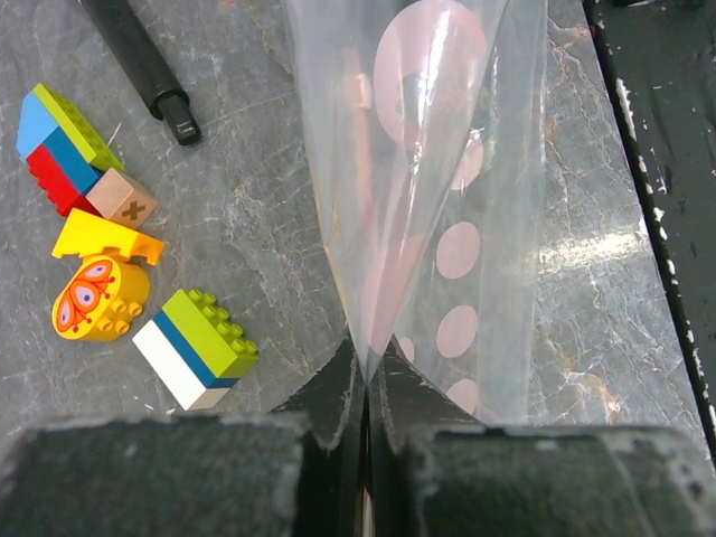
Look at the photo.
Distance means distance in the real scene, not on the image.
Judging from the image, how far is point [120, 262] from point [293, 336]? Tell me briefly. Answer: Roughly 0.135 m in a straight line.
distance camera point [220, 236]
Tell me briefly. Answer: Maybe 0.360 m.
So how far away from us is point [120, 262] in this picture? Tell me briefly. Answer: 0.346 m, roughly.
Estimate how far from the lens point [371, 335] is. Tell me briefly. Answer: 0.124 m from the camera.
